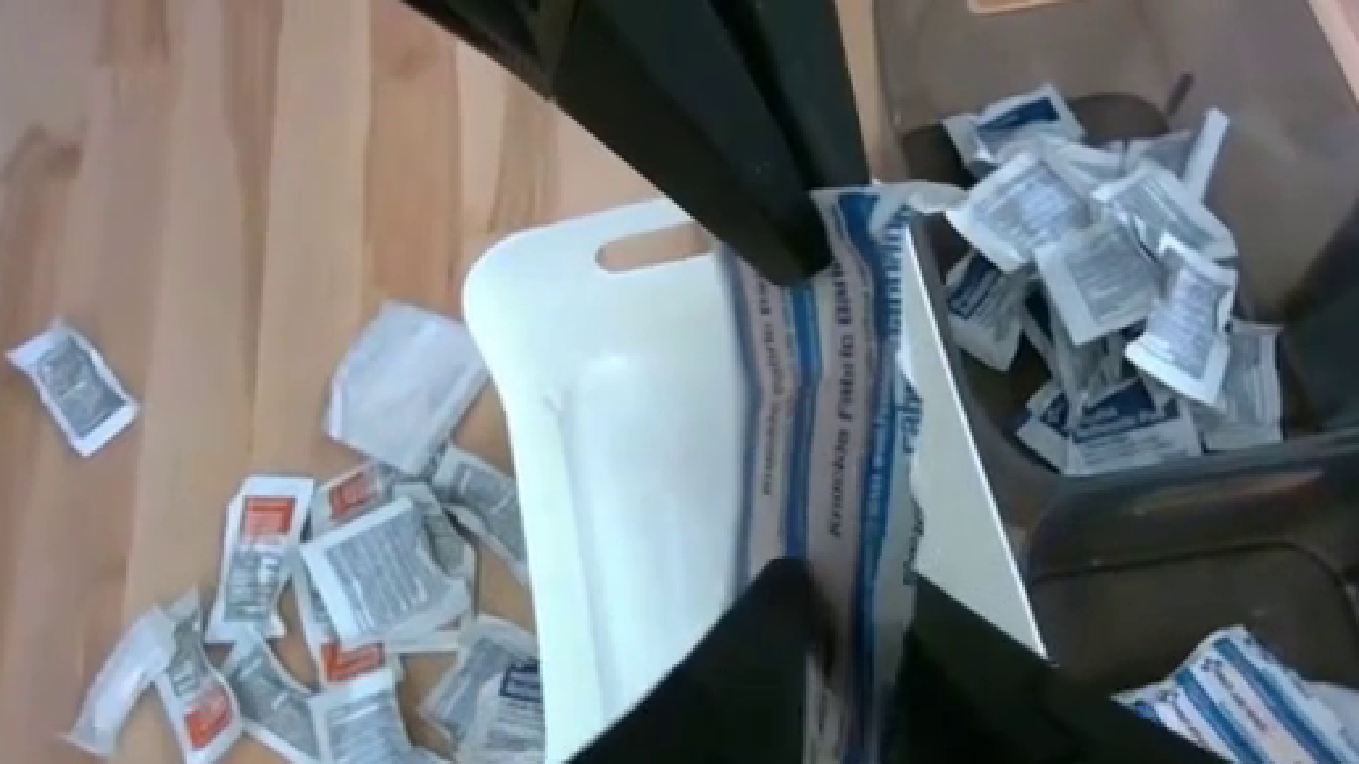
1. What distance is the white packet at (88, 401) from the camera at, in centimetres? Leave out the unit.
35.1
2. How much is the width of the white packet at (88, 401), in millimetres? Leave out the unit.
28
